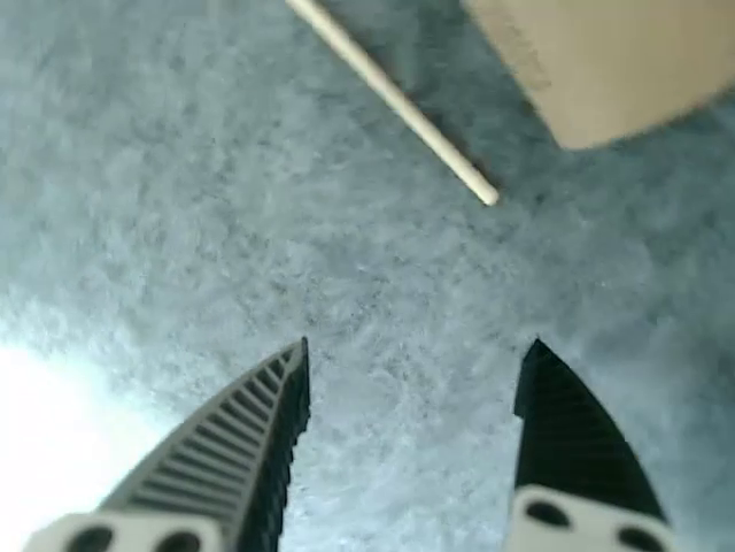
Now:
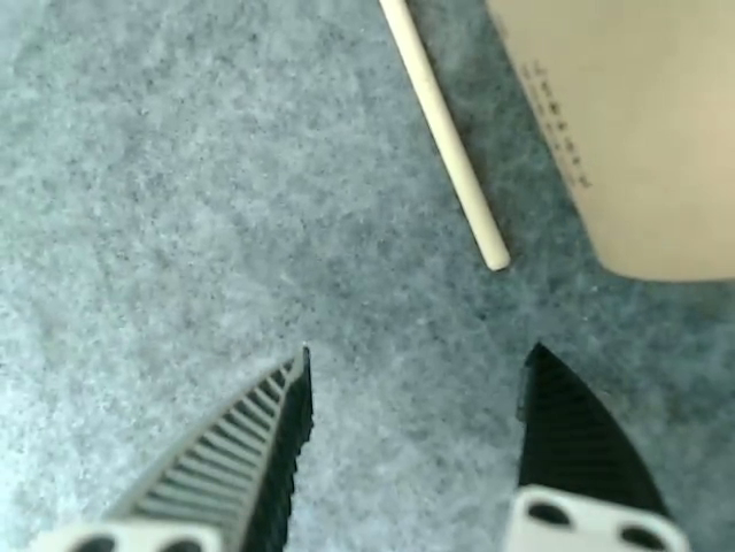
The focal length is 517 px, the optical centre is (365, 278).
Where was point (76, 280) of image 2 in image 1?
[236, 337]
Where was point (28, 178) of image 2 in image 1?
[182, 287]
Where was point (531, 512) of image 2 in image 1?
on the gripper
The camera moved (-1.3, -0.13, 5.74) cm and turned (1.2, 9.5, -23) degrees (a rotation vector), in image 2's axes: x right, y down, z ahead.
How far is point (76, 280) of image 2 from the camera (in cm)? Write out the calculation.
Match in image 1: (236, 337)
Lens distortion: small
Corrected for the turn = (236, 337) rotated by (-1.2, -9.5, 23) degrees = (126, 275)
Parallax in x = 126 - 76 = 50 px
Pixels from centre = 126 - 365 = -239 px
Depth = (focal length × move right - pixels from centre × move ahead) / parallax = (517 × (-1.3) - (-239) × 5.74) / 50 = (-672.1 - (-1371.86)) / 50 = 699.76 / 50 = 14.0 cm
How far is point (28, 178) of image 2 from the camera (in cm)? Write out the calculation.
Match in image 1: (182, 287)
Lens distortion: small
Corrected for the turn = (182, 287) rotated by (-1.2, -9.5, 23) degrees = (91, 203)
Parallax in x = 91 - 28 = 63 px
Pixels from centre = 91 - 365 = -274 px
Depth = (focal length × move right - pixels from centre × move ahead) / parallax = (517 × (-1.3) - (-274) × 5.74) / 63 = (-672.1 - (-1572.76)) / 63 = 900.66 / 63 = 14.3 cm
